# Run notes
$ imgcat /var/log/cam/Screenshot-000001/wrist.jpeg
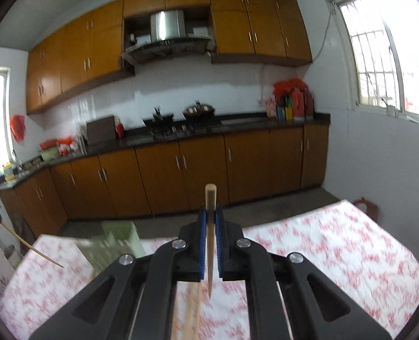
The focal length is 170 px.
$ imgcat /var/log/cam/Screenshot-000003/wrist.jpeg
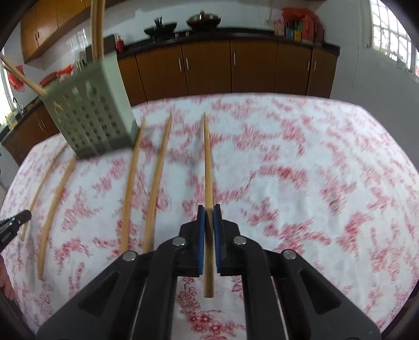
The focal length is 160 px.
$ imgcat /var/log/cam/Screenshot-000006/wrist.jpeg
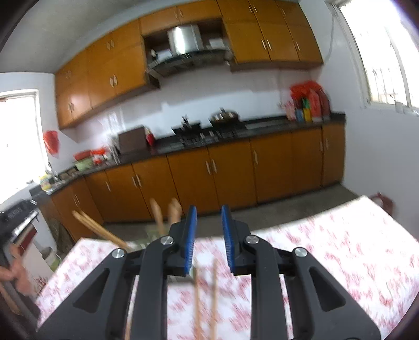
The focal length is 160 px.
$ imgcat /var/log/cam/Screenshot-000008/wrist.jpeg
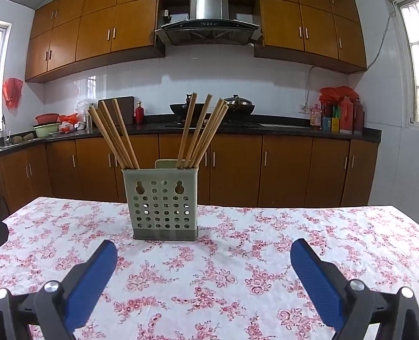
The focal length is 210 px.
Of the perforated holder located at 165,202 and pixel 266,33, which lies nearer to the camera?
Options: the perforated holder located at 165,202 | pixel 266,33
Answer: the perforated holder located at 165,202
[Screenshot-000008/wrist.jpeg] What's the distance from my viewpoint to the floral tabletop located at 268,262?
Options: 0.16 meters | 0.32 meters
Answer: 0.32 meters
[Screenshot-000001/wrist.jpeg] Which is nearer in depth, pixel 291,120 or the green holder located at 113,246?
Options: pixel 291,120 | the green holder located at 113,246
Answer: the green holder located at 113,246
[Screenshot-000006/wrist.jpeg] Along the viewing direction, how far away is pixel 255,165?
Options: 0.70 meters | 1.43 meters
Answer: 1.43 meters
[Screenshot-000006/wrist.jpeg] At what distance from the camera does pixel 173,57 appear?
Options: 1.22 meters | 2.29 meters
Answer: 1.22 meters
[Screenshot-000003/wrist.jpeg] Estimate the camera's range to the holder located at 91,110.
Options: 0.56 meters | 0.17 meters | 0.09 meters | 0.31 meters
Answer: 0.17 meters
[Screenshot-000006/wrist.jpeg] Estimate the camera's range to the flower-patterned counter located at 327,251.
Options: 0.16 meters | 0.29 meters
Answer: 0.29 meters
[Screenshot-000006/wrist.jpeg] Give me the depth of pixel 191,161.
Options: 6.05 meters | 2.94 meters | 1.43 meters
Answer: 1.43 meters
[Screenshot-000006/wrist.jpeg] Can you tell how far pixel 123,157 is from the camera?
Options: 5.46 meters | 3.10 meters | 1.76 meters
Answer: 1.76 meters
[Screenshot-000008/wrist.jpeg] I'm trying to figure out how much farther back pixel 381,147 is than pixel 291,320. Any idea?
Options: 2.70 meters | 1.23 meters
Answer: 1.23 meters
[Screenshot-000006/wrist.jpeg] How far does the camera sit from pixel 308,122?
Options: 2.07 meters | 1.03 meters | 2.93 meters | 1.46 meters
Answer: 1.46 meters
